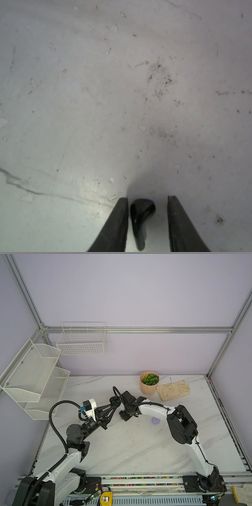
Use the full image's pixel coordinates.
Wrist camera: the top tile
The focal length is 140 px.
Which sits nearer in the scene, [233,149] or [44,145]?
[233,149]

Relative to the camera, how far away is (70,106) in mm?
110

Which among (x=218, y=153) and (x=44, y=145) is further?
(x=44, y=145)

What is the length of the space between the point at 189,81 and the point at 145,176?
0.224 feet

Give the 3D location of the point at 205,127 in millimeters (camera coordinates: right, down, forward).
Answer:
(54, 1, 91)

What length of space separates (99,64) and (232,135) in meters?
0.103

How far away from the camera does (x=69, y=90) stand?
0.361 feet

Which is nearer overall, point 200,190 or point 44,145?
point 200,190

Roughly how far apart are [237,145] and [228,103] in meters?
0.027

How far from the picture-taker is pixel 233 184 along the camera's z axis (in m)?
0.088

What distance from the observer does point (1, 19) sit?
0.395ft

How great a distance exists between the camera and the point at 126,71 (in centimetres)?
10.1

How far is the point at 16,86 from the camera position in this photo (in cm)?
11.9

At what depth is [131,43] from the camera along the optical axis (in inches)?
3.94

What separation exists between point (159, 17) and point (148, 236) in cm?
14.2

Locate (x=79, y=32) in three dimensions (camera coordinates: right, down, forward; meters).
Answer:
(-0.032, -0.063, 0.108)

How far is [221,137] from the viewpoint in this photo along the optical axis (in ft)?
0.291

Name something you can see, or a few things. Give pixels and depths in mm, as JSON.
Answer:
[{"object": "marble table", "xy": [76, 97], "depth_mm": 109}, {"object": "black earbud", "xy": [141, 214], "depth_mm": 96}]
